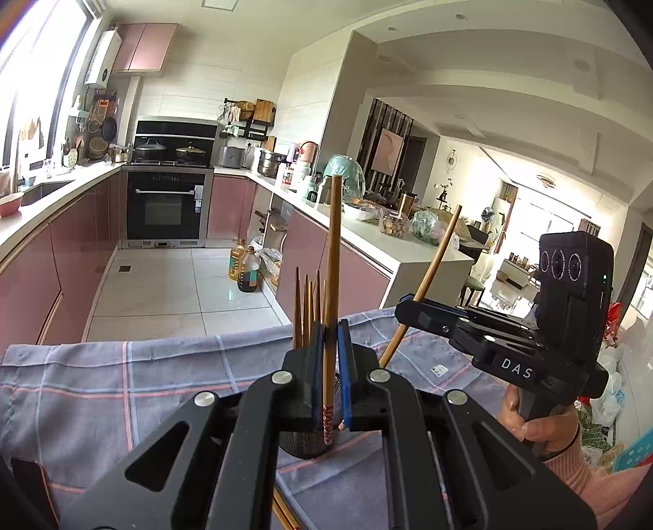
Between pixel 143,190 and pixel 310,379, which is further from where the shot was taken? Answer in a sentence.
I'd go with pixel 143,190.
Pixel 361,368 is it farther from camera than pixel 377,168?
No
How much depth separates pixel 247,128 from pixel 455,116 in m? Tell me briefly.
Roughly 0.63 m.
